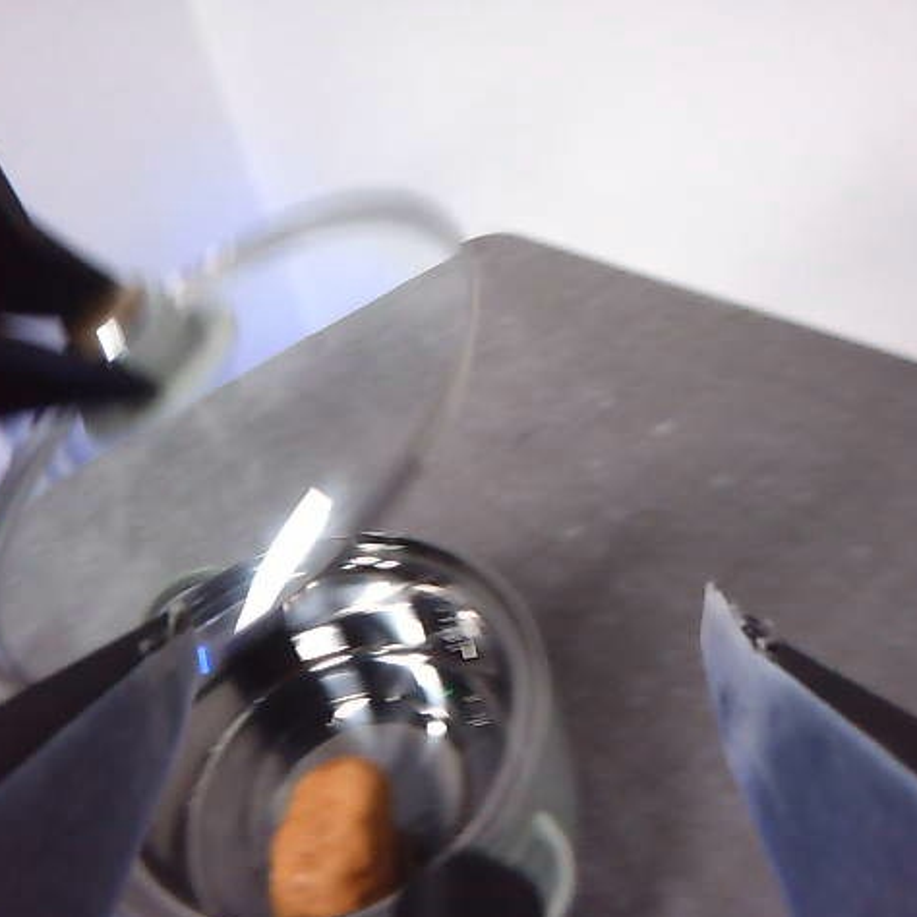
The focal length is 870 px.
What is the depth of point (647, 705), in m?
0.555
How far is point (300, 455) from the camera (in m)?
0.826
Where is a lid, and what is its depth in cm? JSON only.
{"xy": [248, 445], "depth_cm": 85.3}
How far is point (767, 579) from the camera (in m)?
0.609
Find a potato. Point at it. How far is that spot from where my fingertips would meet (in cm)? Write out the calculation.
Where the fingertips would meet: at (453, 630), depth ~ 13.4 cm
Potato: at (333, 838), depth ~ 41.7 cm
Forward = object depth - fingertip depth = 41.7 - 13.4 = 28.3 cm
Right of the fingertips ~ -5.7 cm
Down from the fingertips ~ 15.4 cm
Straight-line distance = sqrt(forward**2 + right**2 + down**2) = sqrt(28.3**2 + (-5.7)**2 + 15.4**2) = 32.7 cm
